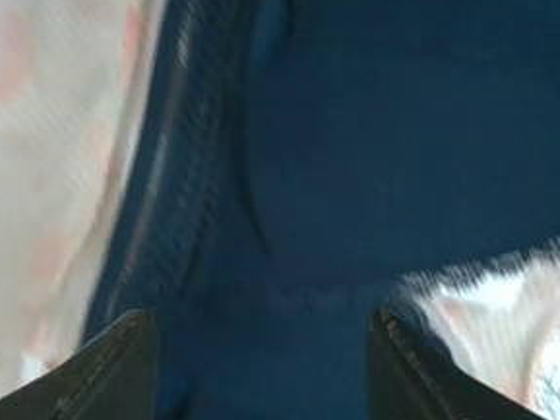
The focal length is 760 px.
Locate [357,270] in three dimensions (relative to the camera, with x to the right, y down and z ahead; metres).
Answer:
(0.023, 0.018, 0.231)

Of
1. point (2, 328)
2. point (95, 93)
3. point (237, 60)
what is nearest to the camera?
point (237, 60)

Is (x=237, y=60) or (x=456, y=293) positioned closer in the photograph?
(x=237, y=60)

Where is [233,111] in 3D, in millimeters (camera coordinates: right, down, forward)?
(-14, -29, 227)

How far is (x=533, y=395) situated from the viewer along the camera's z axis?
0.281 meters

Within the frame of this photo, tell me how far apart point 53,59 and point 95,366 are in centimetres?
17.6

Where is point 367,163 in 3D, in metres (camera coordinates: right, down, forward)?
(0.025, -0.013, 0.223)

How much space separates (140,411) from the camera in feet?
0.422

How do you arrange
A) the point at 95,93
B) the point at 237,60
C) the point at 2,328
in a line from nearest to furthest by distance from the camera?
the point at 237,60 → the point at 95,93 → the point at 2,328

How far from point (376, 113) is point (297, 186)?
32 millimetres

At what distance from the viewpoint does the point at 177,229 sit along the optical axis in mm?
234

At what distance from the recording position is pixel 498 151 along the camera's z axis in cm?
21.5

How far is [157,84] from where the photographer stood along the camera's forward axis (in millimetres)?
230

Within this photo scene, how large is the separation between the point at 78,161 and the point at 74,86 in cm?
2.7

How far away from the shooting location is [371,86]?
0.219 metres

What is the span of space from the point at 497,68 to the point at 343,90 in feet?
0.139

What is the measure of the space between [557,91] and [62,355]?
206 millimetres

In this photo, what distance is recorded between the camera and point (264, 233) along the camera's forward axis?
23.2cm

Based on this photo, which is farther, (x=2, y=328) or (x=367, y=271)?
(x=2, y=328)

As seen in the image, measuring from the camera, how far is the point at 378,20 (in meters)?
0.212

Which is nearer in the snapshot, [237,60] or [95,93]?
[237,60]

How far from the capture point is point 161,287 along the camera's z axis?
9.44 inches
